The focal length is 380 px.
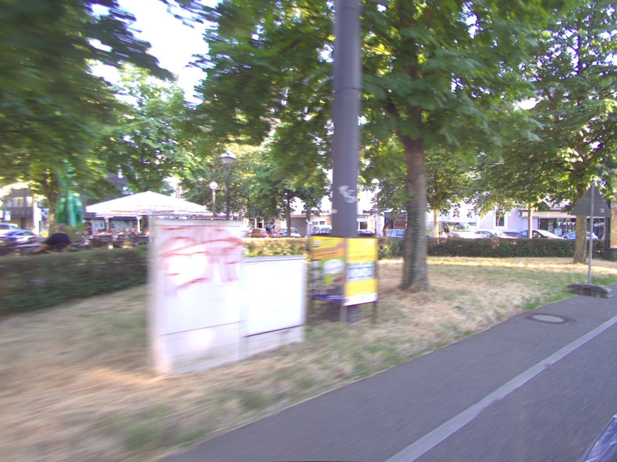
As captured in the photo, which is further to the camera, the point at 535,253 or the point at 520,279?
the point at 535,253

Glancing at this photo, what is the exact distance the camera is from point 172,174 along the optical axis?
22493 mm

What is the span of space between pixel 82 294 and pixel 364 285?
17.1ft

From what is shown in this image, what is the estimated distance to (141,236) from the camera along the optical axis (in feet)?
63.6

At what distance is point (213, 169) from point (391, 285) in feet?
87.0

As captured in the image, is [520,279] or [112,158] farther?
[112,158]

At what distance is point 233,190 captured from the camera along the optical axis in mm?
32117

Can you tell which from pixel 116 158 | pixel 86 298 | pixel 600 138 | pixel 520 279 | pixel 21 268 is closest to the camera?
pixel 21 268

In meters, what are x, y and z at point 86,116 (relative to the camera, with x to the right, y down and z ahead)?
(-2.61, -1.30, 4.57)

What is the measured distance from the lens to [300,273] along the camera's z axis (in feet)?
14.6

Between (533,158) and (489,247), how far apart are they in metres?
4.19

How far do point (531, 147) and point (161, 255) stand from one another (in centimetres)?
1414

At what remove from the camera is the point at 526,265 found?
1226 cm

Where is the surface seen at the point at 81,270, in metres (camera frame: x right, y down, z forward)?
(-4.07, 0.68, 6.98)

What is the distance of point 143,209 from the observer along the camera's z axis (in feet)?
66.0

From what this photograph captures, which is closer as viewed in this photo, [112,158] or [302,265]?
[302,265]

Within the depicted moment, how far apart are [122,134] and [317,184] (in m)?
11.1

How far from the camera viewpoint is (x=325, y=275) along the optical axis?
5273mm

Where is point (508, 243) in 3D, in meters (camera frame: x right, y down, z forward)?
(8.97, 0.54, 16.98)

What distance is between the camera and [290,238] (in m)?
12.8

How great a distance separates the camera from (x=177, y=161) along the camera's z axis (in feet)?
74.4

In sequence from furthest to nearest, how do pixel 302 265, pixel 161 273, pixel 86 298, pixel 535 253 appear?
pixel 535 253
pixel 86 298
pixel 302 265
pixel 161 273

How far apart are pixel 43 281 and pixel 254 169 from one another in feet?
60.4
